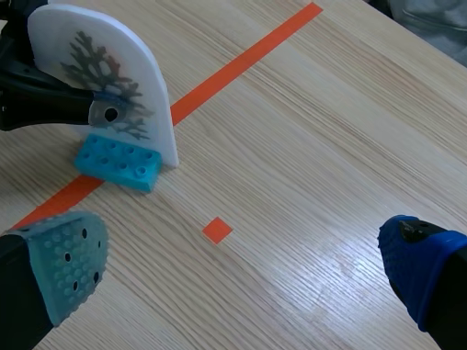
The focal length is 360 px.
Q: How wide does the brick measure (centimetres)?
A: 3.6 cm
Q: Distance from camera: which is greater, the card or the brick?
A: The brick
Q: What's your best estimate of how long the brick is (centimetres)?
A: 6.9 cm
